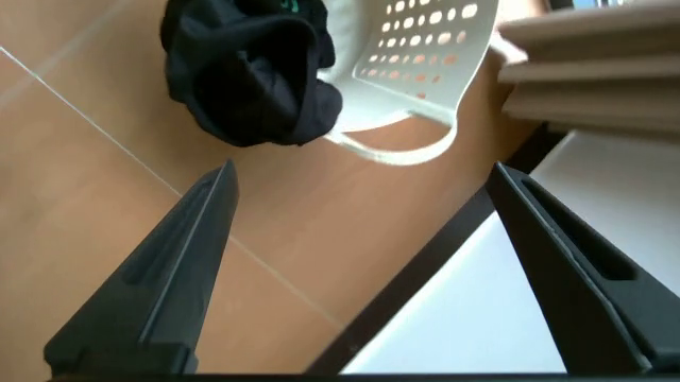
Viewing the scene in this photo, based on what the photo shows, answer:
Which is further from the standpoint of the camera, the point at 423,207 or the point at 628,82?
the point at 423,207

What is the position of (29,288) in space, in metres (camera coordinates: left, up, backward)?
(0.469, -0.145, -0.515)

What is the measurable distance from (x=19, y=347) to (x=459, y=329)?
73.2cm

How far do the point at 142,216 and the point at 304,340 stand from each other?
41.9 centimetres

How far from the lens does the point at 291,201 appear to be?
669 mm

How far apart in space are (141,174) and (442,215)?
0.639 metres

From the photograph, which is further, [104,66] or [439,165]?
[439,165]

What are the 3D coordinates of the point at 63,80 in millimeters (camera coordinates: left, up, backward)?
(398, 163, -491)

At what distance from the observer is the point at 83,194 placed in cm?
52.5

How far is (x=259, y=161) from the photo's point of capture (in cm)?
63.5

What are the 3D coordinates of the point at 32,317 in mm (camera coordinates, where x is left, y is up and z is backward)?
(470, -193, -523)

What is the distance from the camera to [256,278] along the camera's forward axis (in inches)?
26.47

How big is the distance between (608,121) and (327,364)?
726mm

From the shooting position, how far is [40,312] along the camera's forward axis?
526 mm

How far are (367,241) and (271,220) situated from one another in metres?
0.222

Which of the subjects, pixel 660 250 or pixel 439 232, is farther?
pixel 439 232

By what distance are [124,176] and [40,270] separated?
18.4cm

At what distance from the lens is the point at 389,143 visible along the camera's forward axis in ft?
2.310

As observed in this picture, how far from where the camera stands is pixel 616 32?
51.2 centimetres

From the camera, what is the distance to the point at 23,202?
1.622 feet

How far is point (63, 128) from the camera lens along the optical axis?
50.0cm
